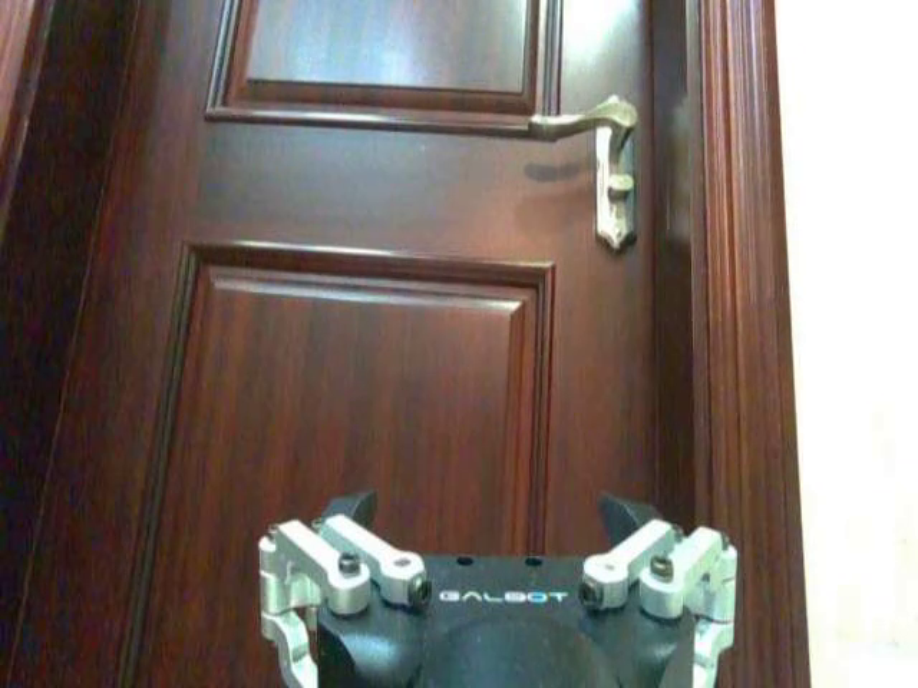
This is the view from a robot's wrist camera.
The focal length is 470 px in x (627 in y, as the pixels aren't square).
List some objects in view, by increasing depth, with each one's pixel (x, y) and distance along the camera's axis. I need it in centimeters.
brass door handle: [614, 119]; 52.4 cm
brown wooden door: [334, 252]; 56.2 cm

